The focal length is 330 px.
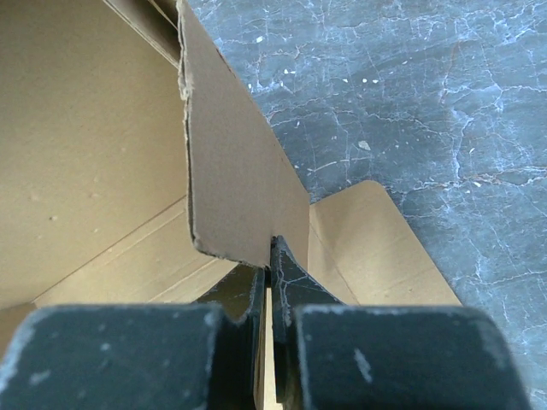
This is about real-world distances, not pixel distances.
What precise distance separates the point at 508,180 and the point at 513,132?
3.0 cm

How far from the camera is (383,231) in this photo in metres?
0.226

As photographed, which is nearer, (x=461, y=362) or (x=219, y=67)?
(x=461, y=362)

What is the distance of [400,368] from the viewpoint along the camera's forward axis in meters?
0.031

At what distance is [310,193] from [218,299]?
17.3 cm

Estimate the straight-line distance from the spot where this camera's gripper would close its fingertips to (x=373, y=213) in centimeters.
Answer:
10.6

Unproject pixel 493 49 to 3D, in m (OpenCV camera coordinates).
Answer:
(0.139, -0.098, 0.208)

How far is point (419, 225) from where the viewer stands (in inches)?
8.58

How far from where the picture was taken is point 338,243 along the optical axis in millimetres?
236

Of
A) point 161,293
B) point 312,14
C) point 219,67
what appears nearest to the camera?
point 219,67

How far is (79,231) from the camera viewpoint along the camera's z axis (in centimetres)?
24.8

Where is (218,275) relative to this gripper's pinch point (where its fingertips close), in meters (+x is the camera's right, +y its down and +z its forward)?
(-0.042, 0.038, 0.116)

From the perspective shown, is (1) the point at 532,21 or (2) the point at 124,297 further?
(2) the point at 124,297

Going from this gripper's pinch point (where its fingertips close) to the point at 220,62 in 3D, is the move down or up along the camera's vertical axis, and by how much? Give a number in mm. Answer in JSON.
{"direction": "up", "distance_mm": 59}

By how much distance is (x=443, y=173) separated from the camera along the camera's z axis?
0.214 meters

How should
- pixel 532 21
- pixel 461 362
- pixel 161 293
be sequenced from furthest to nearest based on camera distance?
1. pixel 161 293
2. pixel 532 21
3. pixel 461 362

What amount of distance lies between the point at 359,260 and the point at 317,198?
5.3 cm

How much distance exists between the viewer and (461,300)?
207mm

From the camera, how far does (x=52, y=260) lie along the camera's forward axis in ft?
0.879

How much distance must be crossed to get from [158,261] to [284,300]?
0.753 ft

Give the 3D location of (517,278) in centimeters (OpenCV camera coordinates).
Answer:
(14.6, 4.4, 19.7)

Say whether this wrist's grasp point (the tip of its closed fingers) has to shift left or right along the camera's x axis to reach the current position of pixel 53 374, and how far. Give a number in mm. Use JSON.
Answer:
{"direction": "left", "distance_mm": 18}

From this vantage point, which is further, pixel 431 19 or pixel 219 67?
pixel 431 19

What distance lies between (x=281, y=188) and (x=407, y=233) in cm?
10.7

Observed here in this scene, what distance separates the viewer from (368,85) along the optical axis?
0.234m

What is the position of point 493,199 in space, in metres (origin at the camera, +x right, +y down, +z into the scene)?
(0.136, -0.004, 0.204)

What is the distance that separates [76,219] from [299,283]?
0.659 feet
